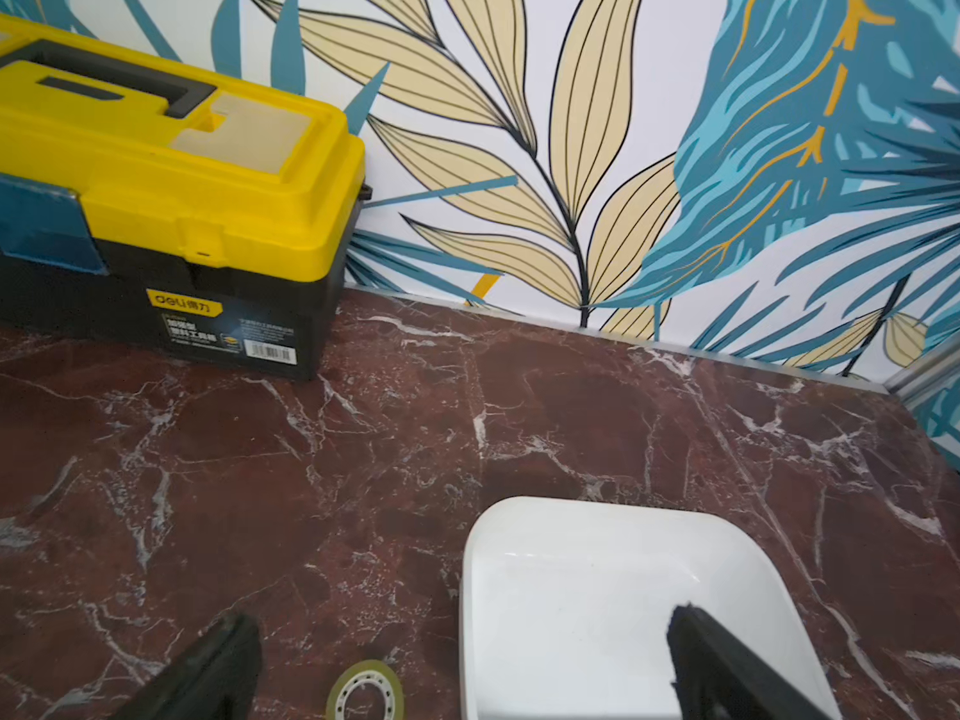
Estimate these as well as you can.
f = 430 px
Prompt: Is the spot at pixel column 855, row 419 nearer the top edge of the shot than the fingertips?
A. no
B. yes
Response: B

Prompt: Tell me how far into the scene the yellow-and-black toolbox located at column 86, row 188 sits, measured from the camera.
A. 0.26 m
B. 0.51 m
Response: A

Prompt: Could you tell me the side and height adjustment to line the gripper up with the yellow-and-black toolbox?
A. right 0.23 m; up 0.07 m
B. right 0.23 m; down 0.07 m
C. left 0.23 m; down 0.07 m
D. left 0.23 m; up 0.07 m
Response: D

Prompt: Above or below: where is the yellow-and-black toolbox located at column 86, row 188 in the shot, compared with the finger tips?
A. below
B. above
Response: B

